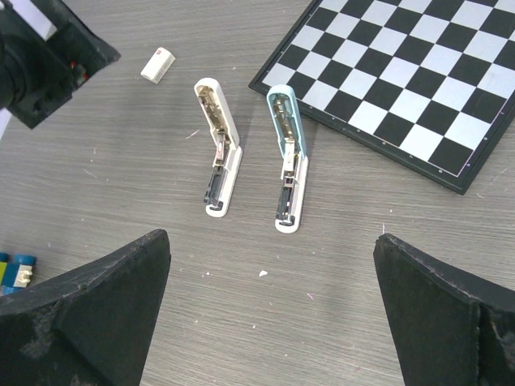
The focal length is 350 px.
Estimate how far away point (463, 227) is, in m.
0.380
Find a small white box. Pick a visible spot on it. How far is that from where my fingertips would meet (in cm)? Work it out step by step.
Where the fingertips would meet: at (270, 241), depth ≈ 14.9 cm
Small white box: at (161, 60), depth ≈ 58.1 cm
Ahead = object depth - fingertip depth = 58.1 - 14.9 = 43.2 cm
Right of the fingertips ≈ -19.0 cm
Down from the fingertips ≈ -24.9 cm
Straight-line distance = √(ahead² + right² + down²) = √(43.2² + (-19.0)² + (-24.9)²) = 53.4 cm
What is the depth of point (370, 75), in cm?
44.8
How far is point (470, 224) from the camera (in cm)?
37.9
